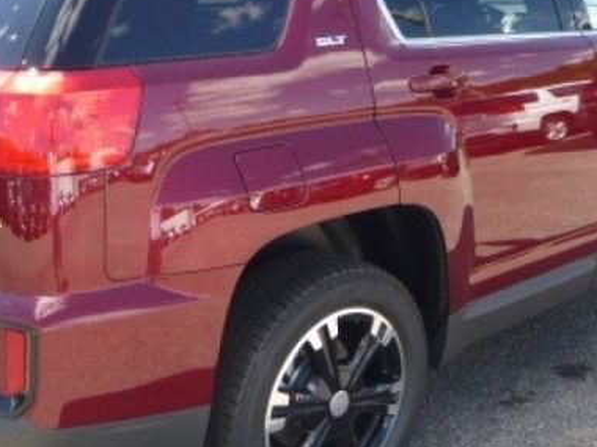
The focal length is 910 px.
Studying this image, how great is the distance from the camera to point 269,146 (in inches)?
91.3

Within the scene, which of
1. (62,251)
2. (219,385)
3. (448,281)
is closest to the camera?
(62,251)

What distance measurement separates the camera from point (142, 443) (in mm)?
2291

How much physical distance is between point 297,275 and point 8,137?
34.5 inches

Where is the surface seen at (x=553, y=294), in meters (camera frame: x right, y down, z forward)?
(0.94, 0.26, 3.38)

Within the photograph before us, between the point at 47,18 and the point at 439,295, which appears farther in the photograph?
the point at 439,295

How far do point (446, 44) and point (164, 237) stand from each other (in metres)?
1.20

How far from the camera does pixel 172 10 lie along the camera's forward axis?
7.25ft

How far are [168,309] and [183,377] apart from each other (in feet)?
0.64

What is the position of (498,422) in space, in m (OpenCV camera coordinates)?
(0.71, 0.71, 3.30)

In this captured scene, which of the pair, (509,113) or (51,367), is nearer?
(51,367)

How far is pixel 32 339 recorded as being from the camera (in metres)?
2.07

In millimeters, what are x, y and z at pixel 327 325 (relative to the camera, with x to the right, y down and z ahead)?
(82, 284, 2579)

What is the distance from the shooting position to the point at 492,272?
10.3ft

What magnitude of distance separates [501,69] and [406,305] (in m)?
0.86

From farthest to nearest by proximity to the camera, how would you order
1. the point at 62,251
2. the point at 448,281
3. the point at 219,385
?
1. the point at 448,281
2. the point at 219,385
3. the point at 62,251

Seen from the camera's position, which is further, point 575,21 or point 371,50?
point 575,21

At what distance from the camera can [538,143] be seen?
10.3ft

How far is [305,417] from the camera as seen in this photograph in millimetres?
2637

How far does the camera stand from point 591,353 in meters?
3.83

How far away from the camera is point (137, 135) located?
6.87 feet

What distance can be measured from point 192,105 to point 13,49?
1.45 ft

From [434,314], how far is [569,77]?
1002mm
